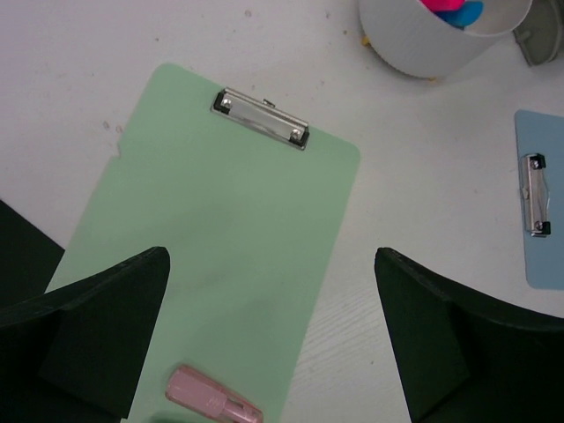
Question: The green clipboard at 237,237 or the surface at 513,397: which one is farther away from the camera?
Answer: the green clipboard at 237,237

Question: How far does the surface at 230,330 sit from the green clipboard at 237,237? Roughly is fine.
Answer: 8 centimeters

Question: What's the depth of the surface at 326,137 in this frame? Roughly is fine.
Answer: 35 centimeters

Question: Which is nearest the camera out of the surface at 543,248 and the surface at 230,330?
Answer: the surface at 230,330

